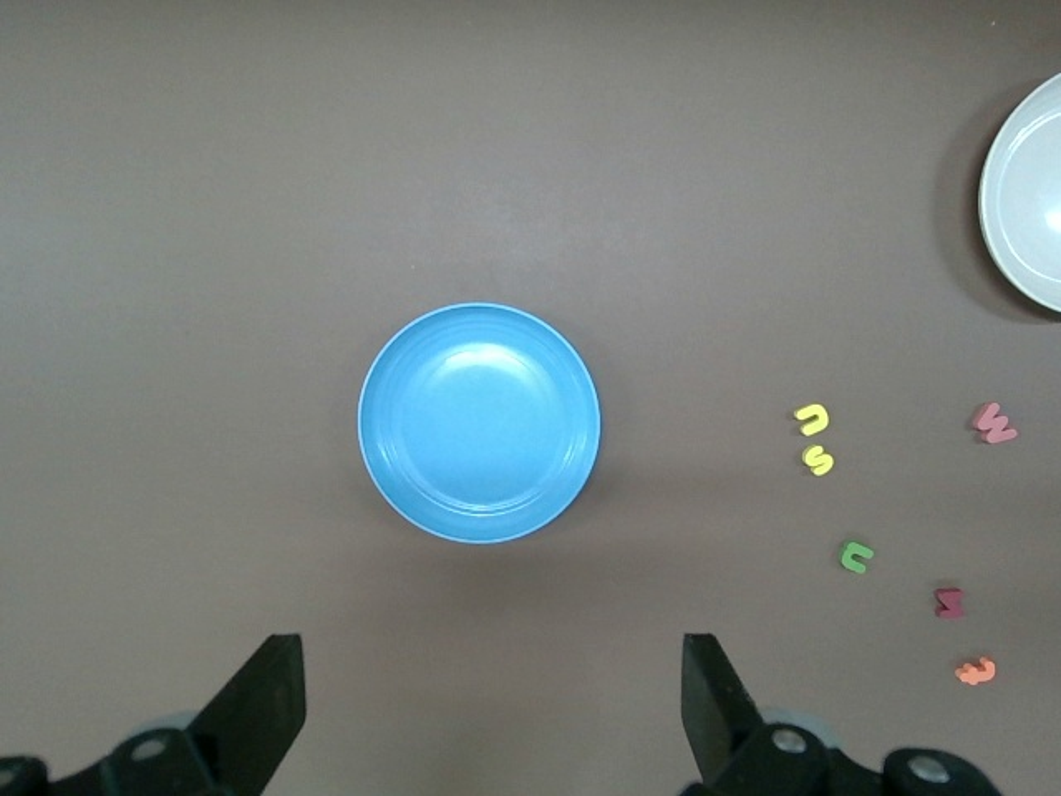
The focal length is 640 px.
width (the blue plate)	197 mm.
